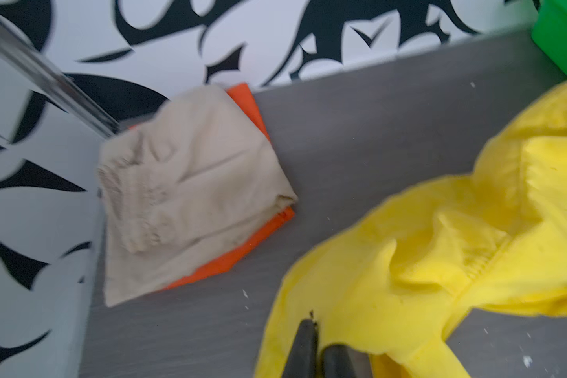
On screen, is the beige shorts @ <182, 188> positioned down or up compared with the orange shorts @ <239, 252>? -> Up.
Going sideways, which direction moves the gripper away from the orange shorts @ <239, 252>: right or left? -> Right.
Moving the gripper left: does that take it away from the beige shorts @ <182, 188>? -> No.
